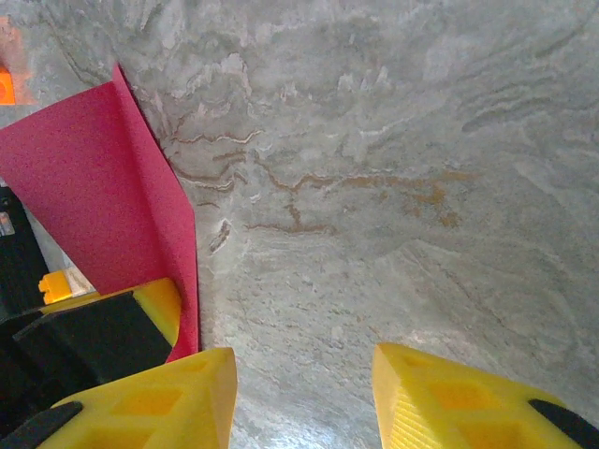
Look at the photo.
Question: How far is the paper at (84, 163) displaced sideways from the gripper fingers? Tell me briefly.
Answer: Looks like 119 millimetres to the left.

Question: Please tell me how far I should go up or down in the tool frame to center on the paper at (84, 163). Tell me briefly.
Answer: Approximately 18 millimetres up.

